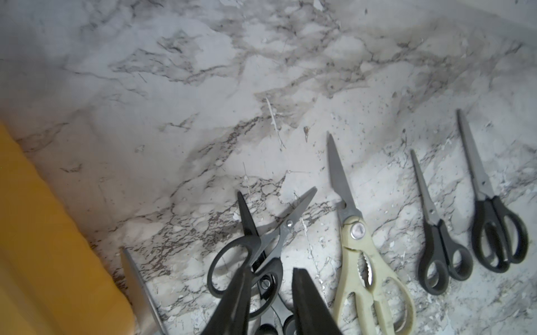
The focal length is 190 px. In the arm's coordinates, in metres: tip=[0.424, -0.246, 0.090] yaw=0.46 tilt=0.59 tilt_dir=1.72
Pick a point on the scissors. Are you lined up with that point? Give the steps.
Scissors: at (357, 241)
Where the gripper would land: (255, 241)
Offset right in the picture ≈ 0.092 m
Offset up in the picture ≈ -0.004 m
Picture right, in the arm's axes = (cos(yaw), sin(yaw)) = (cos(0.46), sin(0.46)) = (0.896, 0.444)
Picture up, in the arm's axes = (-sin(yaw), cos(yaw)) = (-0.444, 0.896)
Move = offset right × picture right + offset up × picture up = 0.092 × (0.896, 0.444) + (-0.004) × (-0.444, 0.896) = (0.084, 0.037) m
Target = tip + move = (0.424, -0.246) + (0.084, 0.037) = (0.508, -0.209) m
Length of the move = √(0.084² + 0.037²) = 0.092 m
Lined up (within 0.02 m)? 0.092 ≥ 0.02, so no
